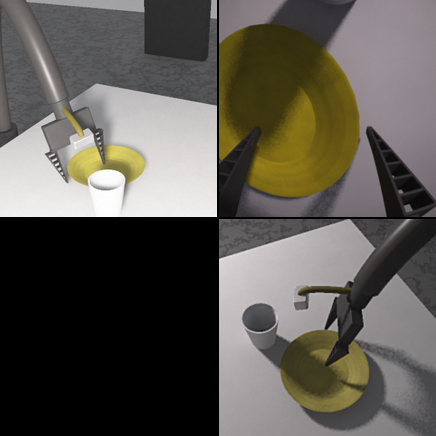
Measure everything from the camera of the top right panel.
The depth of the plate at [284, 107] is 15.7cm.
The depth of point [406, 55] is 13.0cm.
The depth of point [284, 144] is 17.0cm.
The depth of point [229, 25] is 14.2cm.
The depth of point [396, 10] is 11.8cm.
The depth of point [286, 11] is 13.2cm.
